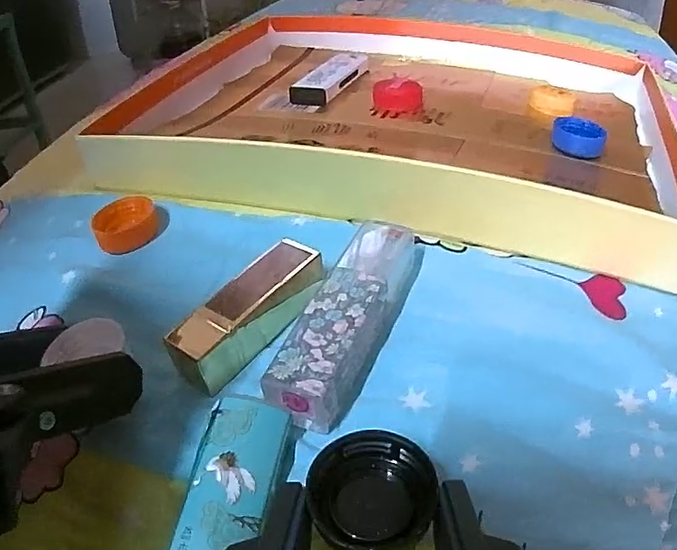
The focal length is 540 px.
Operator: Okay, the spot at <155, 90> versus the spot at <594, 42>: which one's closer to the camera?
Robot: the spot at <155, 90>
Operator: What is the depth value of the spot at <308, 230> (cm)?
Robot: roughly 22.5 centimeters
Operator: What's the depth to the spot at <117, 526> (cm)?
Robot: roughly 13.2 centimeters
